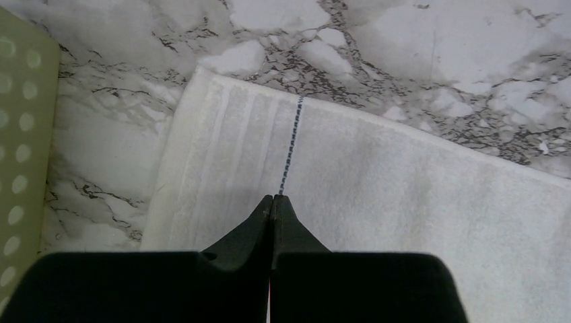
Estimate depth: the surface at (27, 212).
5.8 inches

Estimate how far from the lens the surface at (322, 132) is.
7.0 inches

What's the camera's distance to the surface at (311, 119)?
7.0 inches

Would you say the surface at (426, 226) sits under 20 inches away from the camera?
yes

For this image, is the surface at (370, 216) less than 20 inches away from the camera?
yes

